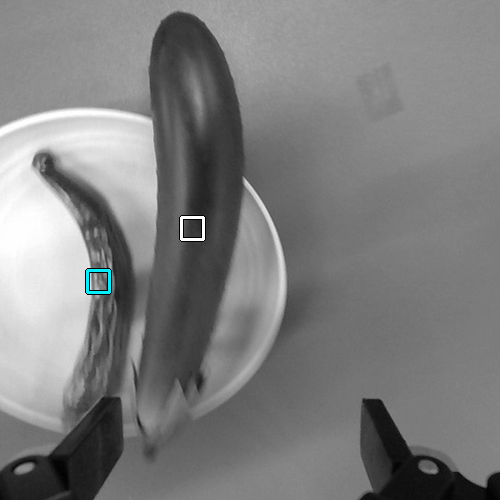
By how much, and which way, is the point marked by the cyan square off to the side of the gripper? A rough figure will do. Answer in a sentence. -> Compared with the fingertips, the point marked by the cyan square sits off to the side by 9 cm left.
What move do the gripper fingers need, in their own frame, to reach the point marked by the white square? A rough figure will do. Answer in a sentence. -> For the tool tip to get to the point marked by the white square, move it 2 cm left, 7 cm up and 3 cm forward.
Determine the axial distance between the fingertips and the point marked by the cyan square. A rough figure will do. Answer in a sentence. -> Moving straight along its axis, the tool tip reaches the level of the point marked by the cyan square after 7 cm.
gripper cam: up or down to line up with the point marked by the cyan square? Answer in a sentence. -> In the camera picture, the jaws need to travel toward the point marked by the cyan square by going up.
